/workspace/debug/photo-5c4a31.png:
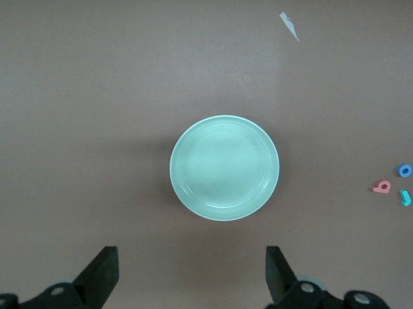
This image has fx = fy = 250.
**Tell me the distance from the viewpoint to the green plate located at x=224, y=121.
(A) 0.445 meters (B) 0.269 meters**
(A)

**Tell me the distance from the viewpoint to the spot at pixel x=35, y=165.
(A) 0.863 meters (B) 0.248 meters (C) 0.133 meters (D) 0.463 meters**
(D)

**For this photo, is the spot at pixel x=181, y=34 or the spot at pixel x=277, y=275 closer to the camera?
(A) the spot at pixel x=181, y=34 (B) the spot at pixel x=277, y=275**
(B)

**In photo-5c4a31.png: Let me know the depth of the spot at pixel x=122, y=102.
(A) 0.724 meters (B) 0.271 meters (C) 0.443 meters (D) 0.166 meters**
(C)

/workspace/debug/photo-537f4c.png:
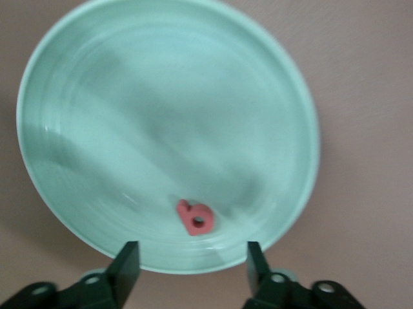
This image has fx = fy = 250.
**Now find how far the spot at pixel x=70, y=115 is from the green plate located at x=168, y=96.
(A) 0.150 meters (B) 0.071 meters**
(B)

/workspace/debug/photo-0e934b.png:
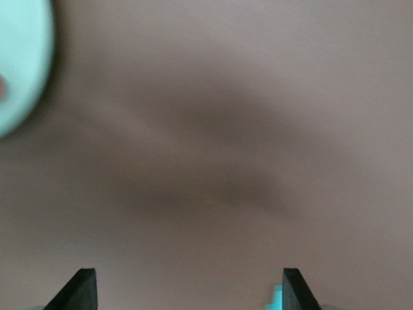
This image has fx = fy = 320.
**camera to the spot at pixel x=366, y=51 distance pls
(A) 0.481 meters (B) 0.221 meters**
(B)

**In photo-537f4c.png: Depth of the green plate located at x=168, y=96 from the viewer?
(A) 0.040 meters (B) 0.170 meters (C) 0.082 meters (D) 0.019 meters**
(B)

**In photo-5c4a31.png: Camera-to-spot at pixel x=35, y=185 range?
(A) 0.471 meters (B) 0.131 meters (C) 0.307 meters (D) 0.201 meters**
(A)

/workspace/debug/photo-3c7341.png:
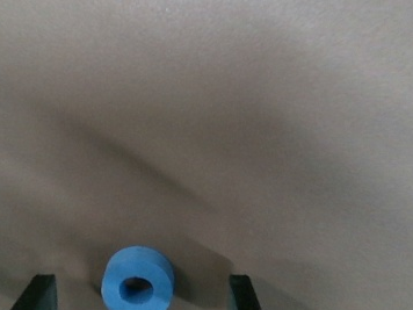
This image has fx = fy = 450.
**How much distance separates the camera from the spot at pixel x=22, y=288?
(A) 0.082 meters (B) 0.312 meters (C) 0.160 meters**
(C)

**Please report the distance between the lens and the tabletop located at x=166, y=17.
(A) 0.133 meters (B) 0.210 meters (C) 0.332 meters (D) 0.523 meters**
(A)

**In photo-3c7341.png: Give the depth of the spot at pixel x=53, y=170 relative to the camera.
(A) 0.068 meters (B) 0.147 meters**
(B)

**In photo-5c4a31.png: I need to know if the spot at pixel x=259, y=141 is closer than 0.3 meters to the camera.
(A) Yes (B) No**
(B)

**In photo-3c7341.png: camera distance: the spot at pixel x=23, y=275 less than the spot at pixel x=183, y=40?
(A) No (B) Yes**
(A)

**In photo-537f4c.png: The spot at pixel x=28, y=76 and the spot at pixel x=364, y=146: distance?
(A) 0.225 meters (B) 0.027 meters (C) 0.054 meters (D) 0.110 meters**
(A)

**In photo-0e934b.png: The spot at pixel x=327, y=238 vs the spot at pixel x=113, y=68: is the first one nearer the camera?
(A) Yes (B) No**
(B)

